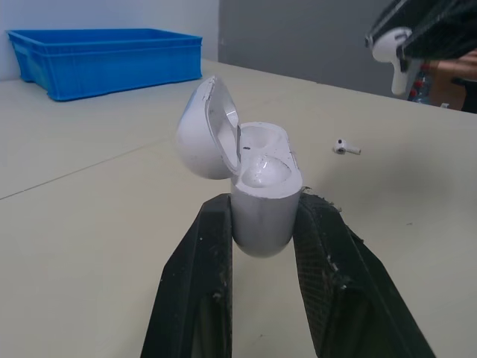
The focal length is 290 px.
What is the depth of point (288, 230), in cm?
8.5
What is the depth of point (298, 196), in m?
0.08
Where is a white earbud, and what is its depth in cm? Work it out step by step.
Location: (341, 147)
Edges: (335, 144), (355, 154)
Apparent span = sqrt((355 - 335)^2 + (154 - 144)^2) = 22 px
True span ≈ 2.6 cm
Distance = focal length * true span / apparent span = 290 * 2.6 / 22 = 34.3 cm
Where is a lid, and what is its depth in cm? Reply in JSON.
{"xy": [207, 134], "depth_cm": 8.3}
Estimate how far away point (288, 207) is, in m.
0.08
